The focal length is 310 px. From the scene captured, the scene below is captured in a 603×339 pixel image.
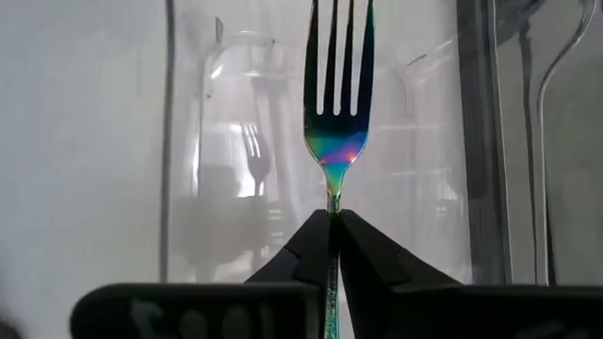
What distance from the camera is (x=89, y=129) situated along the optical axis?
16.3 centimetres

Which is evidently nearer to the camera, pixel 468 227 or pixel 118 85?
pixel 118 85

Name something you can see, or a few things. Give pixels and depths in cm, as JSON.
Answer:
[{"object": "shiny rainbow fork", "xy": [336, 134], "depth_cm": 10.8}]

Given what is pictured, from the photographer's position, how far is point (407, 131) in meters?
0.233

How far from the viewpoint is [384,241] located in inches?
3.12

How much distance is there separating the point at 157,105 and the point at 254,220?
8.8 cm

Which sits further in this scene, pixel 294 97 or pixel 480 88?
pixel 480 88

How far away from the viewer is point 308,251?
0.073 m

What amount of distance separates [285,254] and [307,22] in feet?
0.608

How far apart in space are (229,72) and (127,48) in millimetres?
57

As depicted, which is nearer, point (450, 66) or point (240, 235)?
point (240, 235)

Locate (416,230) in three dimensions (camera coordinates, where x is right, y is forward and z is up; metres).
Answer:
(0.083, 0.226, -0.044)

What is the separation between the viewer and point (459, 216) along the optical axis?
9.44 inches

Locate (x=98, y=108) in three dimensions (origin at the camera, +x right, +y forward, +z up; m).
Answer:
(-0.113, 0.165, 0.034)

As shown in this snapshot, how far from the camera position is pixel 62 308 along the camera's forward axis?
0.153m

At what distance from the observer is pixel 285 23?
20.5 cm

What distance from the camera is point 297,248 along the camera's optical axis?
75mm

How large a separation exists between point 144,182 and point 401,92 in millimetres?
188
